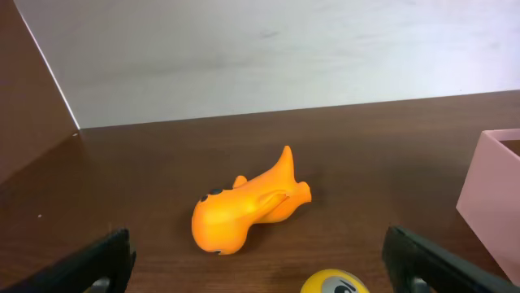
Measured from the fingertips, the yellow ball is 13.0 centimeters away.
Measured from the fingertips, the orange whale-like toy is 18.8 centimeters away.
